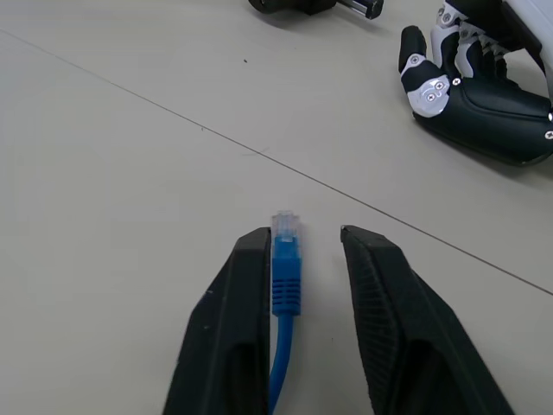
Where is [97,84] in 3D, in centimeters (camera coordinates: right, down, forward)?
(-10.4, -7.2, 20.1)

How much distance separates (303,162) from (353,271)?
98mm

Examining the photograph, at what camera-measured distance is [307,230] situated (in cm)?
15.0

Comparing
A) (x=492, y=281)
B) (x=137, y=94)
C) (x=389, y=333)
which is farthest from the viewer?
(x=137, y=94)

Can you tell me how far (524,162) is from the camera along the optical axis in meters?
0.17

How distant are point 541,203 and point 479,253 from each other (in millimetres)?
54

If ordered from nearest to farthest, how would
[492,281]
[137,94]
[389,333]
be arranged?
[389,333], [492,281], [137,94]

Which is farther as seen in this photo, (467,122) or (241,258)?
(467,122)

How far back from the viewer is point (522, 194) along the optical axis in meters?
0.18

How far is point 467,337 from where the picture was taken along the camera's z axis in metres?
0.06

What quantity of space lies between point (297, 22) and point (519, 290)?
23.5 cm

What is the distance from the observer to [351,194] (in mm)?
166

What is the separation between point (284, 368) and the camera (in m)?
0.10

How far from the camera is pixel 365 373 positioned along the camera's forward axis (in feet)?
0.26

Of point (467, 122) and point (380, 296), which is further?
point (467, 122)

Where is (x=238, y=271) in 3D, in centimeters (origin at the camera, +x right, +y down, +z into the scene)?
(-0.7, 1.4, 7.2)

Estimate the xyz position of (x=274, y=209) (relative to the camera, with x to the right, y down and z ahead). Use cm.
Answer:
(0.1, 0.1, 15.6)

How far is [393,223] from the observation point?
15.8 cm

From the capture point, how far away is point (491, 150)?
0.588ft

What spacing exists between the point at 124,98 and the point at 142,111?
0.65 inches

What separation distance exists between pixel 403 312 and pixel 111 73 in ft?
0.71

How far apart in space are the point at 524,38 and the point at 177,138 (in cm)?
18.2

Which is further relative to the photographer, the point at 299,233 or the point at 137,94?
the point at 137,94
